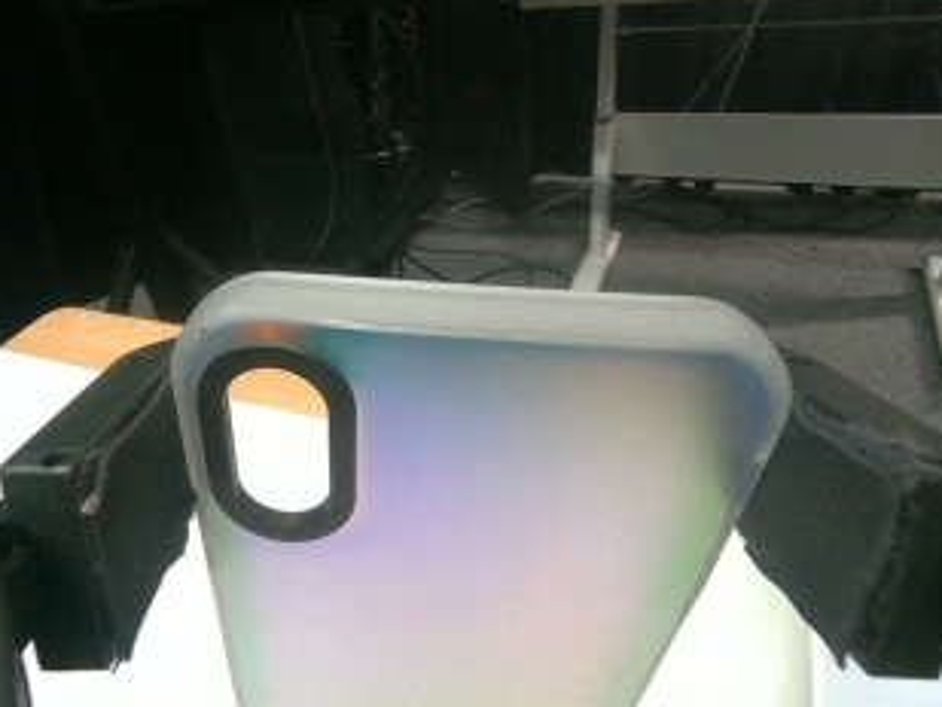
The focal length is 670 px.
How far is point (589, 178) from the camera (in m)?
2.126
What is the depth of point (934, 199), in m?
1.802
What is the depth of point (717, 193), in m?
1.995
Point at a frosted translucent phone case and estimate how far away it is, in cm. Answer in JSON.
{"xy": [507, 510], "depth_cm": 7.9}
